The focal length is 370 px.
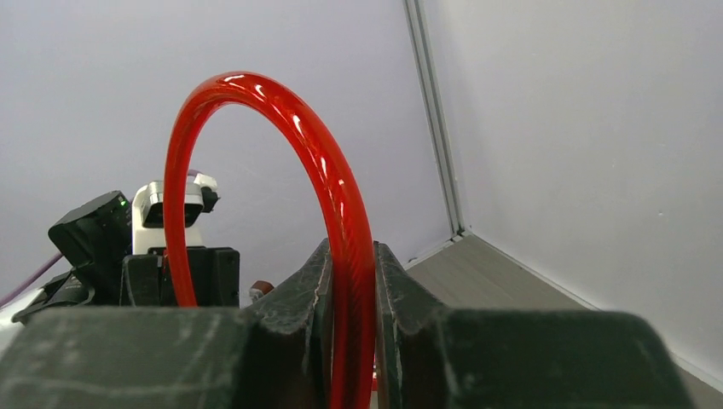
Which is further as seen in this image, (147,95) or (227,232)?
(227,232)

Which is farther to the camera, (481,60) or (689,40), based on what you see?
(481,60)

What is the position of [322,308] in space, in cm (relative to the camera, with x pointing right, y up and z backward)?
(-0.9, -2.3, -8.2)

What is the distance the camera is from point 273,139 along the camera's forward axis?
2.482ft

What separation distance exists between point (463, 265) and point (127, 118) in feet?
2.466

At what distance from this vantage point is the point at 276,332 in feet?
0.139

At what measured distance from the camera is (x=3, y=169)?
1.965 feet

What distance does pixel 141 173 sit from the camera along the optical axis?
681 mm

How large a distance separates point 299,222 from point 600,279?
0.607m

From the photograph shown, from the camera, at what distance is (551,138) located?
61.4 cm

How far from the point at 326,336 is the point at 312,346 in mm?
24

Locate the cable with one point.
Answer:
(339, 192)

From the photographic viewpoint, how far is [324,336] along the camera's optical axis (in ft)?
0.263

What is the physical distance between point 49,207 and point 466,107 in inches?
32.02

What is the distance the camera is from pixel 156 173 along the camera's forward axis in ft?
2.266

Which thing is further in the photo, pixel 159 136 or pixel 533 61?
pixel 159 136

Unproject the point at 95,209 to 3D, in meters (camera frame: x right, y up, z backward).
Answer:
(-0.246, -0.003, -0.335)

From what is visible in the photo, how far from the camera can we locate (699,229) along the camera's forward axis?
0.466 m
